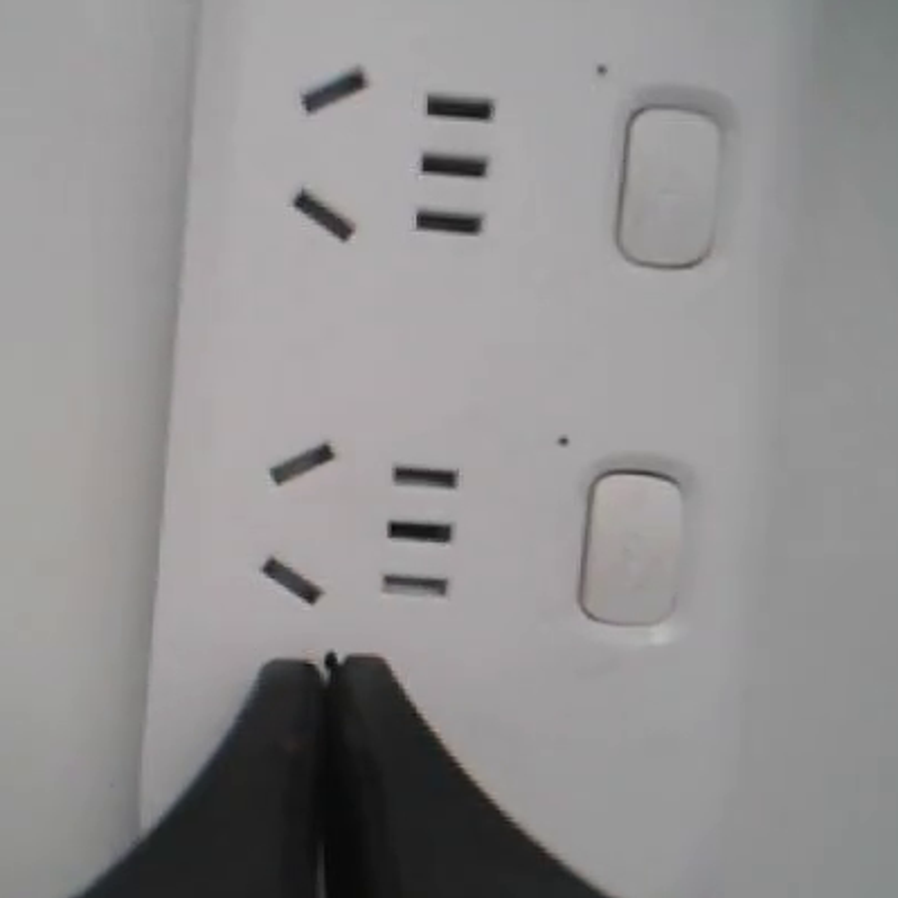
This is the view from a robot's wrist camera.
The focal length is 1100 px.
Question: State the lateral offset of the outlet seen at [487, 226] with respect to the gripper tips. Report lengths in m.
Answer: 0.019 m to the right

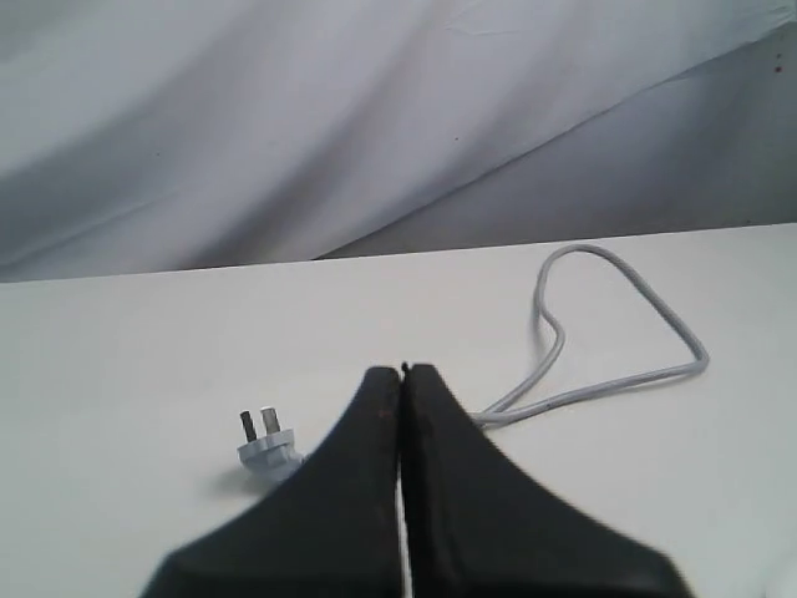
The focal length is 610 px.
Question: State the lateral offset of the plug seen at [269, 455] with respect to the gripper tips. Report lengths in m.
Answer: 0.081 m to the left

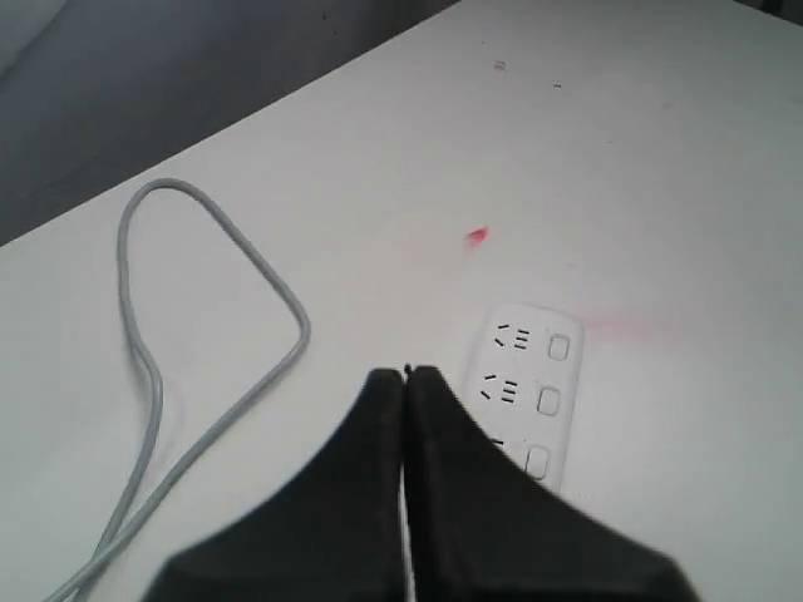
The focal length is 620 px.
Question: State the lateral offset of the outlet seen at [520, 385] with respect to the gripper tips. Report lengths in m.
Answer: 0.079 m to the right

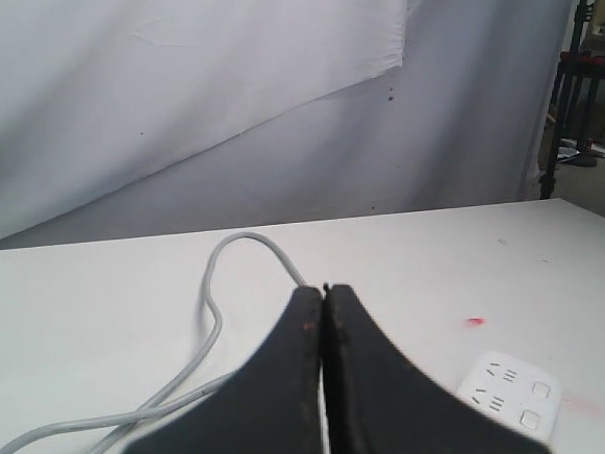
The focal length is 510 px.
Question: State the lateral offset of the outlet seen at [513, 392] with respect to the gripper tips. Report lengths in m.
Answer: 0.155 m to the right

